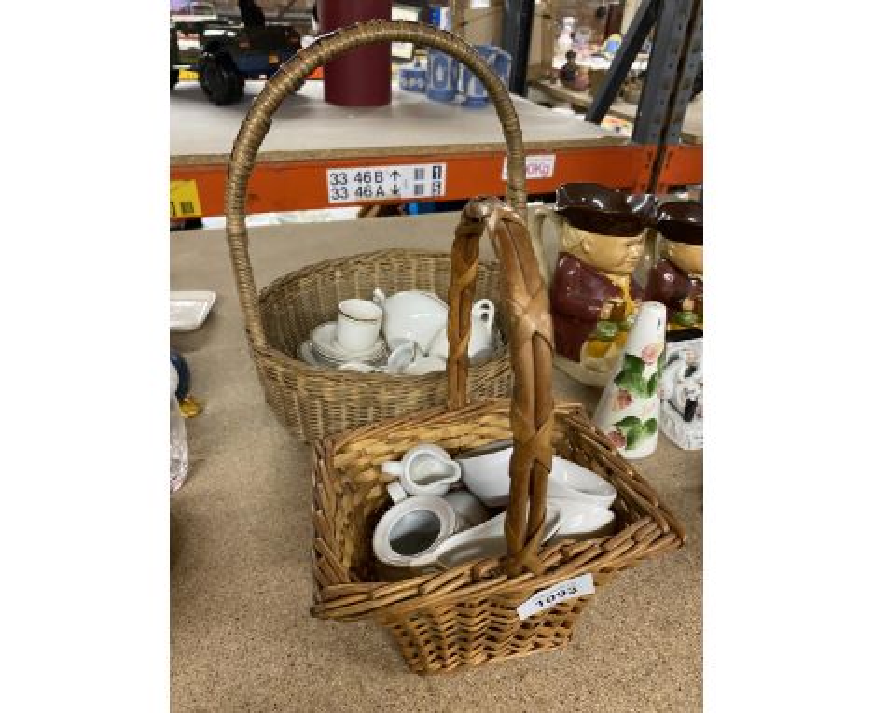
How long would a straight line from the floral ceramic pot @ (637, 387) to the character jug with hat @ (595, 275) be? Around 13.9 cm.
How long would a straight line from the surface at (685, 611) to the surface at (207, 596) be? Around 34.4 cm.
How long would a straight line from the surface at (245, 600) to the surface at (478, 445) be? Around 20.4 cm.
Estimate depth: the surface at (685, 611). Close to 71.0 cm.
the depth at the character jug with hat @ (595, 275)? That's 90.4 cm.
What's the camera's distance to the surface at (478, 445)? 74.4 cm, roughly.
